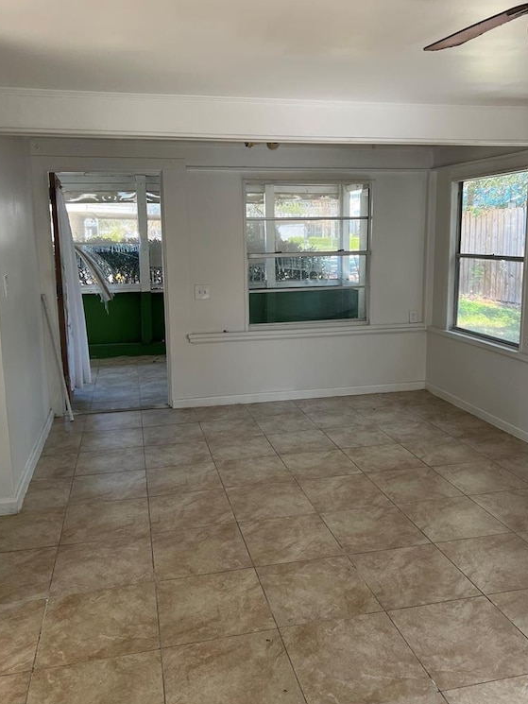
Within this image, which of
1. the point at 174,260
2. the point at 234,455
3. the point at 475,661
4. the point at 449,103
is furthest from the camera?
the point at 174,260

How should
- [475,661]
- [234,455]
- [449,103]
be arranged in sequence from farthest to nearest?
[234,455] → [449,103] → [475,661]

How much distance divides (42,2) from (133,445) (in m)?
3.18

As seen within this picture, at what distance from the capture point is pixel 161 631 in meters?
2.37

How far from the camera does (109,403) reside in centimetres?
561

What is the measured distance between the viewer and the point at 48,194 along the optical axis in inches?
195

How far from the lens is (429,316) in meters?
5.69

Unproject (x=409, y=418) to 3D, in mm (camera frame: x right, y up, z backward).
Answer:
(1232, -559, -4967)

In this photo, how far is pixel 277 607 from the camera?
2.51m

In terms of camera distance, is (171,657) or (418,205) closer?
(171,657)

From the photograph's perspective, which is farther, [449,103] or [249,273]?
[249,273]

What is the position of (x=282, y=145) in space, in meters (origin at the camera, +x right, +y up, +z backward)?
(0.16, 1.79, -5.05)

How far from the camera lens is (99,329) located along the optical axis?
776cm

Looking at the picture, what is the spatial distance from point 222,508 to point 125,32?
2451 mm

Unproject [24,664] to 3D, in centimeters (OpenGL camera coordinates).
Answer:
(-89, -116, -221)

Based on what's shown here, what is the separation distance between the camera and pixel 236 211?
5.19 metres

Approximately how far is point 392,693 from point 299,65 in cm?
256

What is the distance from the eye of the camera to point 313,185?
538 centimetres

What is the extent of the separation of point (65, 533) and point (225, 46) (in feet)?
8.23

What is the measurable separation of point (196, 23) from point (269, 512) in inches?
96.9

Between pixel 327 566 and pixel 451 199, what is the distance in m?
3.59

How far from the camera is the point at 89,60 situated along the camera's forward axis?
2522 millimetres
